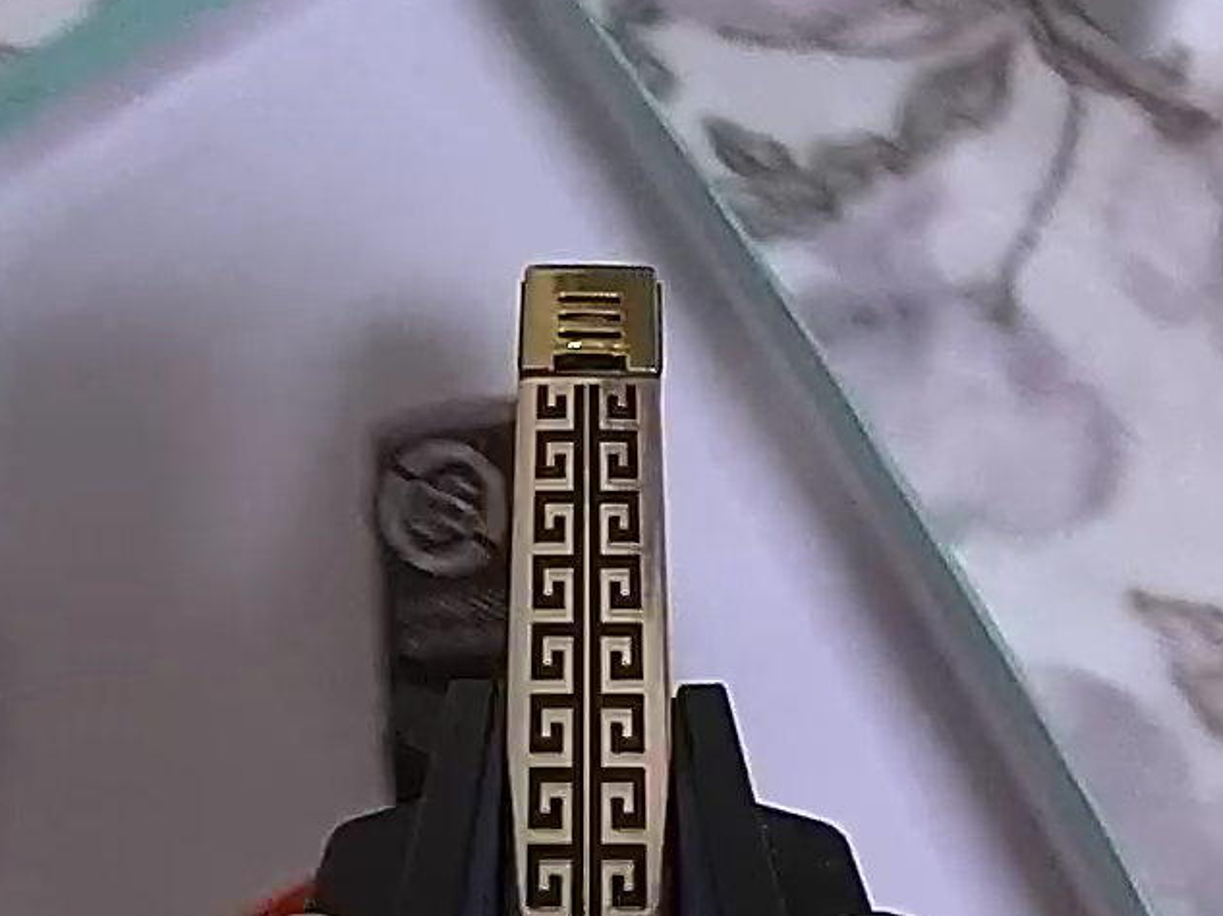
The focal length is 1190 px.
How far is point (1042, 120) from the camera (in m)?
0.207
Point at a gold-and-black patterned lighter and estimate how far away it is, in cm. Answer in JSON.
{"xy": [588, 582], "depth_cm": 11.6}
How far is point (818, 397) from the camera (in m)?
0.174
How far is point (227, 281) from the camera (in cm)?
22.6
